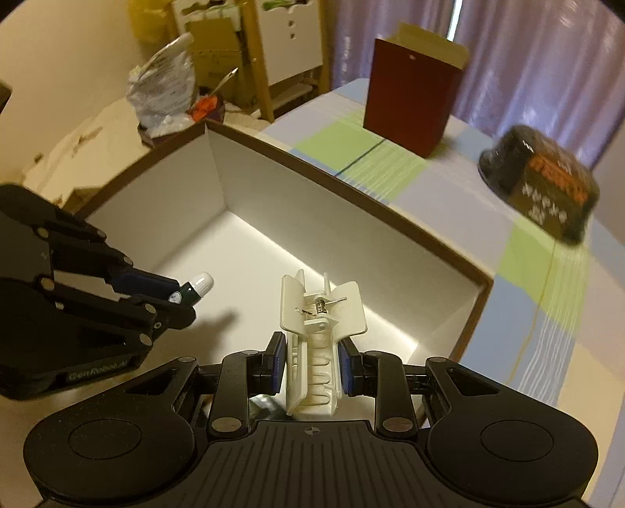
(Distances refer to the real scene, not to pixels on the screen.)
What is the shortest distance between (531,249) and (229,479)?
0.385 meters

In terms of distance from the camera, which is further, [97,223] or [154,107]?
[154,107]

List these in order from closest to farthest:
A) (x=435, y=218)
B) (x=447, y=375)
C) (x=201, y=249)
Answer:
(x=447, y=375)
(x=201, y=249)
(x=435, y=218)

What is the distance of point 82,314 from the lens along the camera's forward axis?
3.65 inches

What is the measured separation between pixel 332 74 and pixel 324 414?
5.314 ft

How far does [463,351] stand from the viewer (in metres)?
0.120

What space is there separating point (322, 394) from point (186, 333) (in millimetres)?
163

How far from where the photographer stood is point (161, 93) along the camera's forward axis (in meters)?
0.729

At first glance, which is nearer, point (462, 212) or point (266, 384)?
point (266, 384)

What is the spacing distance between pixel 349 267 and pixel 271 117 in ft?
2.862

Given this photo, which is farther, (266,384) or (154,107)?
(154,107)

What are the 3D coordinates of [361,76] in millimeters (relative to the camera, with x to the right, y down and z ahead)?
(252, -973, 1221)

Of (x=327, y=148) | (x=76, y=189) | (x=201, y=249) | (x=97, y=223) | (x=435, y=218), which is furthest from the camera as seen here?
(x=76, y=189)

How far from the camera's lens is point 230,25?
64.0cm

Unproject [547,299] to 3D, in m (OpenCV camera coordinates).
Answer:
(0.273, 0.035, 0.254)

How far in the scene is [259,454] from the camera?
0.048m

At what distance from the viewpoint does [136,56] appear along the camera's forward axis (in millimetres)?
894

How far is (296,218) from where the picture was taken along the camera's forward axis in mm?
220

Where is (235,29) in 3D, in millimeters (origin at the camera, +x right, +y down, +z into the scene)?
(-237, -739, 649)

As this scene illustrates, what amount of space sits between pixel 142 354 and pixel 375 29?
4.894 ft

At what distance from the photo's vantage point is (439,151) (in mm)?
366

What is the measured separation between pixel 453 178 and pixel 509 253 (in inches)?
4.86

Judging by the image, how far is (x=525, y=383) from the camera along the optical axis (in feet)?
0.686
